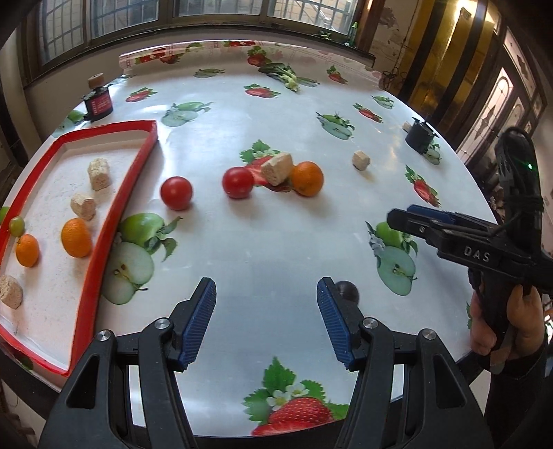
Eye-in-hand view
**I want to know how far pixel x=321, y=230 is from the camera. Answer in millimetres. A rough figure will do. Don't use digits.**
Two hundred seven millimetres.

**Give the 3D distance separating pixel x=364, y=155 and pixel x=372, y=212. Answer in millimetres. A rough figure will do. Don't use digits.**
Eighty-seven millimetres.

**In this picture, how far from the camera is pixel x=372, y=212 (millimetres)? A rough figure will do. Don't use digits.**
Two hundred thirty-three millimetres.

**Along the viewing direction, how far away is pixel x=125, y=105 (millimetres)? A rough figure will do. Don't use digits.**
Three hundred sixteen millimetres.

